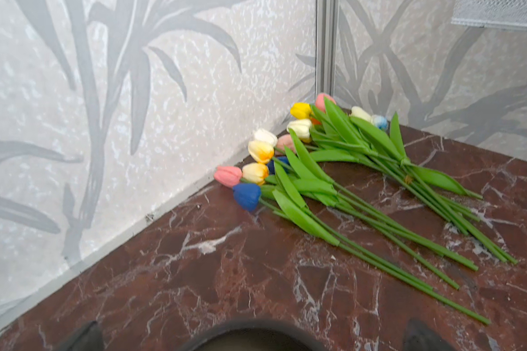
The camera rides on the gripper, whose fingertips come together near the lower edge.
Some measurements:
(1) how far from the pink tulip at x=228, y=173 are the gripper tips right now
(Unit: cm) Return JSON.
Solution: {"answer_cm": 39.4}
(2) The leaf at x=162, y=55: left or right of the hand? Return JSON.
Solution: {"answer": "left"}
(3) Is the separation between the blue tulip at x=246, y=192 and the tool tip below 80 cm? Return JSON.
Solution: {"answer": true}
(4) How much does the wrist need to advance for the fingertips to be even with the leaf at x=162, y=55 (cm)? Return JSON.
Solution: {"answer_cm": 40.2}
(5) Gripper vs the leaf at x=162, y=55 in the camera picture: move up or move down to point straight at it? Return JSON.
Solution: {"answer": "up"}
